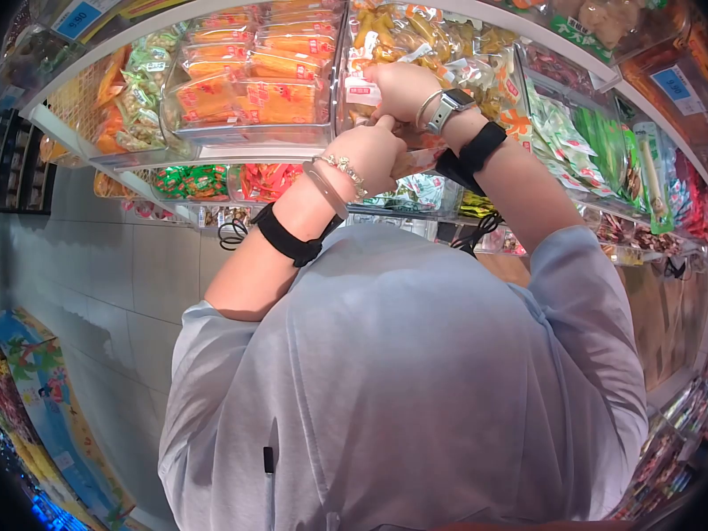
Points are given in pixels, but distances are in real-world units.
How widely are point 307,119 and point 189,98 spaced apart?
0.569ft

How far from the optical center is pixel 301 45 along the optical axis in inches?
10.16

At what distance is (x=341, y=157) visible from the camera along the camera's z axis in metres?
0.224

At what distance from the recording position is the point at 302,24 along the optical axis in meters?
0.250

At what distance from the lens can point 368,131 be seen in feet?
0.802

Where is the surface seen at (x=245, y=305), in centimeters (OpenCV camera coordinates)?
(-10.6, 4.0, 25.0)

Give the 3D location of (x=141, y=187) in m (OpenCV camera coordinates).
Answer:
(-0.562, -0.193, 0.531)

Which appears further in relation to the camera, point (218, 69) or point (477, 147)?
point (218, 69)

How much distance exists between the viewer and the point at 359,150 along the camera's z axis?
229mm

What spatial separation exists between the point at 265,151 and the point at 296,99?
0.573 ft

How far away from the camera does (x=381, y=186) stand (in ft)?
0.839

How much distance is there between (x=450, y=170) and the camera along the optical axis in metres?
0.281

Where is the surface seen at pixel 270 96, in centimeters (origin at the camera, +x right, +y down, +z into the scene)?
(-10.0, -19.7, 26.6)

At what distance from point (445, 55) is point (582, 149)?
307 millimetres

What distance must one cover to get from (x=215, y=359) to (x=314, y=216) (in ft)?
0.508

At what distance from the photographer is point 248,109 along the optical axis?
11.19 inches

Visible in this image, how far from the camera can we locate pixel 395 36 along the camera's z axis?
0.261 meters

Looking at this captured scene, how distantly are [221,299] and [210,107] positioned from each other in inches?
10.30

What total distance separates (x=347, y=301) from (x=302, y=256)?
7.8 centimetres
